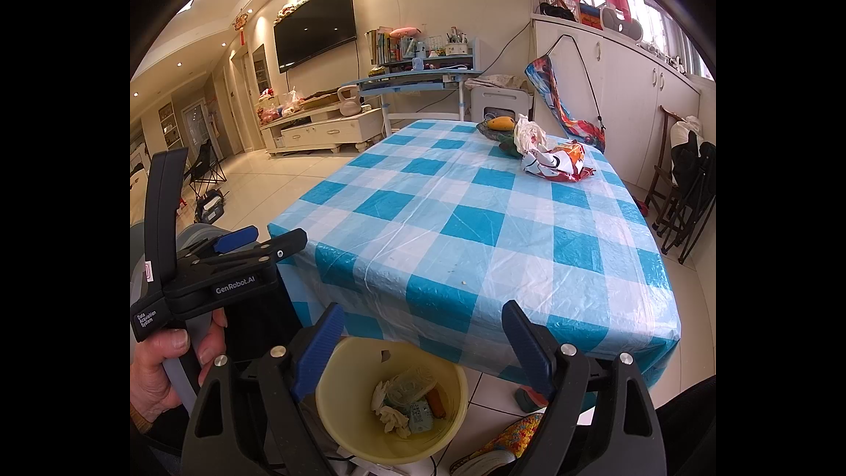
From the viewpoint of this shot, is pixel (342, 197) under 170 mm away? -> No
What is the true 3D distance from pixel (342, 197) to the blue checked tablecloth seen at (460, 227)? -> About 166 mm
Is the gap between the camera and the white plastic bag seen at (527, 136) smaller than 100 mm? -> No
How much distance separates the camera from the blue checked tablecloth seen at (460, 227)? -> About 225 mm
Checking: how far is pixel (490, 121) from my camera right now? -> About 460 mm
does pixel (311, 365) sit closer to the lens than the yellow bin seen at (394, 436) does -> Yes
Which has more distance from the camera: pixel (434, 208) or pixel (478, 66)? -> Pixel (478, 66)
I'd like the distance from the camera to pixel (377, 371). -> About 410 mm
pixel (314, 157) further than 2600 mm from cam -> No
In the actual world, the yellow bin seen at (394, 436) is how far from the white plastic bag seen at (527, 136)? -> About 654 mm
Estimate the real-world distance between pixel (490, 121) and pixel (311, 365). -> About 556 mm
